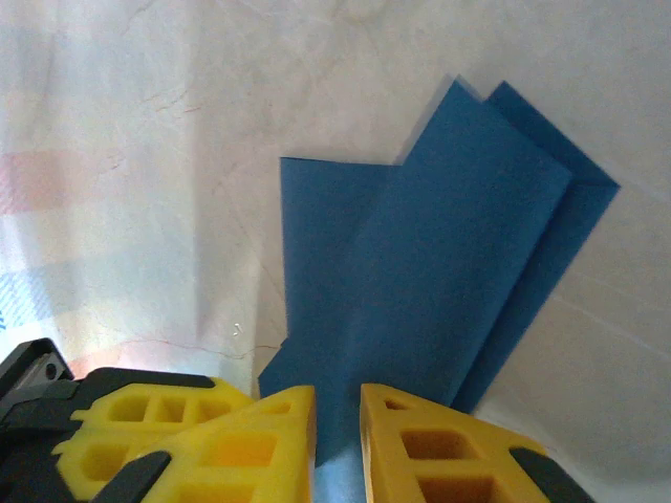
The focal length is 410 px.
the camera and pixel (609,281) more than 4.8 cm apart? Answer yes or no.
yes

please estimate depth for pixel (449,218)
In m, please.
0.074 m

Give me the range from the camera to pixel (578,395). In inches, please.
2.7 in

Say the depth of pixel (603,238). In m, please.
0.061 m

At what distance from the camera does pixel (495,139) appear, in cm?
6.7 cm

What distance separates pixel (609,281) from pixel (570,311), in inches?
0.3 in

